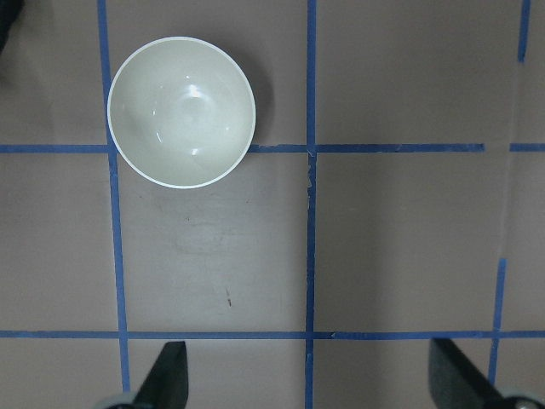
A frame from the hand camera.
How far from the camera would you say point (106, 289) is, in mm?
It's roughly 516 mm from the lens.

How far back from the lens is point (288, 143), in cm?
Roughly 48.1 cm.

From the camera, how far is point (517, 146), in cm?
About 47.5 cm from the camera.

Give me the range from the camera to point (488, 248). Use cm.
Around 50.1 cm.

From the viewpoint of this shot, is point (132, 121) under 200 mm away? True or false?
false

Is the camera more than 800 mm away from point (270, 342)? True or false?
false

